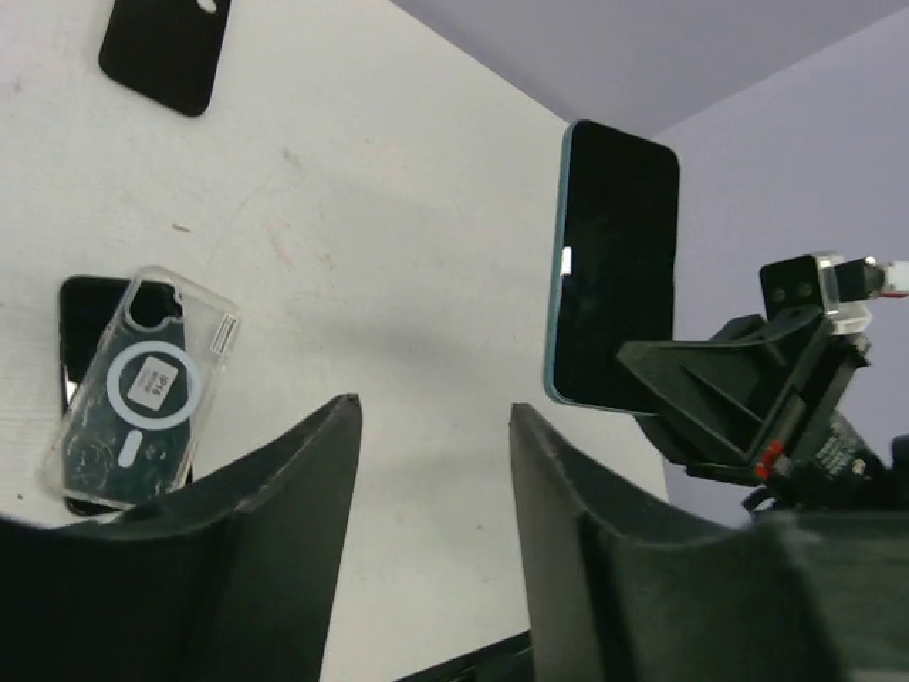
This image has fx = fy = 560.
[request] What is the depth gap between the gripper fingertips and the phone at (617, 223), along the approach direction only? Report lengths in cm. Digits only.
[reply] 15.0
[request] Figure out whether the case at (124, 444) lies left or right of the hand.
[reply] left
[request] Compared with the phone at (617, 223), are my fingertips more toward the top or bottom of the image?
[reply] bottom
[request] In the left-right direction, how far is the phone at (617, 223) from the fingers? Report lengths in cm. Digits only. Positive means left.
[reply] -8.8
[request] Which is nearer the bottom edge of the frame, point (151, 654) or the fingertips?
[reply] point (151, 654)
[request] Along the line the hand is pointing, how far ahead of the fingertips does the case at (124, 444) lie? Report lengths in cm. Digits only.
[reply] 8.4
